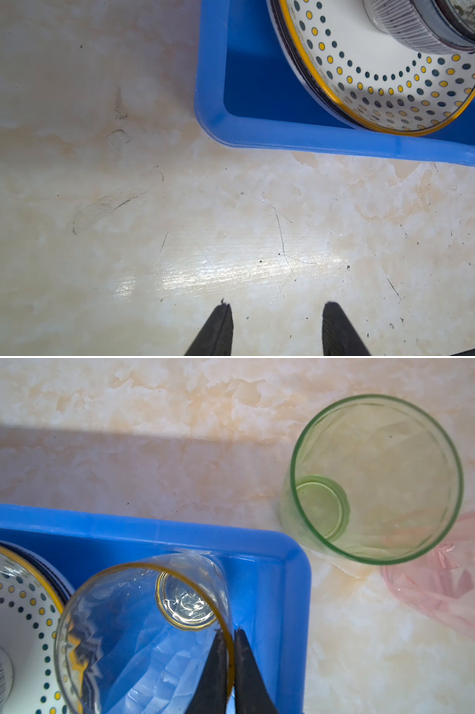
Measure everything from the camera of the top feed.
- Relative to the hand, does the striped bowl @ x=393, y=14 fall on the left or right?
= right
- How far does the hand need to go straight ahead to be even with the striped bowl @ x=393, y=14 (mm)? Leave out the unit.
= 117
